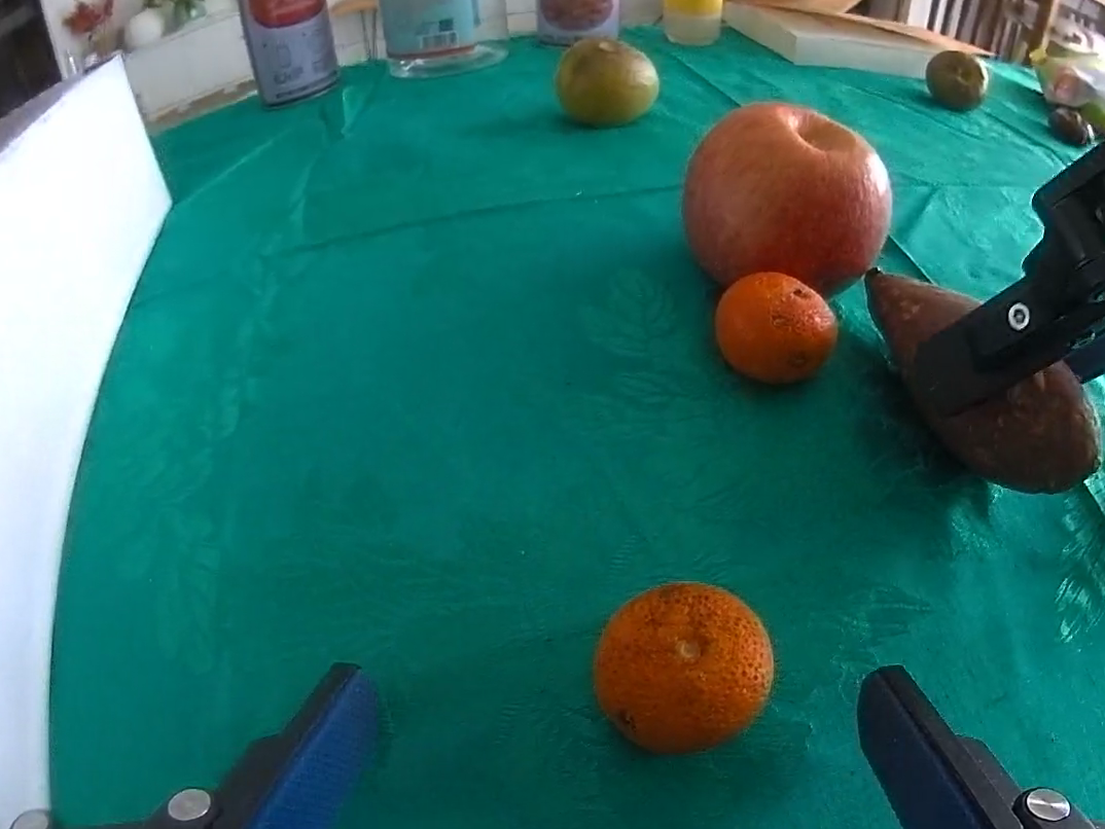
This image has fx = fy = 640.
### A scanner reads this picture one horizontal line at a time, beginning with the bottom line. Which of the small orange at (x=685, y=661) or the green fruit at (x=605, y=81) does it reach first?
the small orange

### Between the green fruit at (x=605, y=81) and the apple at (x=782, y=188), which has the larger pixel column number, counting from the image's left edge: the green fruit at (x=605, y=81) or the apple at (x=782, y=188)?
the apple

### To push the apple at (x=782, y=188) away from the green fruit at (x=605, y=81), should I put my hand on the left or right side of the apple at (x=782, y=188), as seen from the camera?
left

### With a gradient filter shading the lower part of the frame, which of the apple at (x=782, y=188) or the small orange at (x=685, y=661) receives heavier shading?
the small orange

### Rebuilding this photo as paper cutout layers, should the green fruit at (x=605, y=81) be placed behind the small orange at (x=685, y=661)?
yes

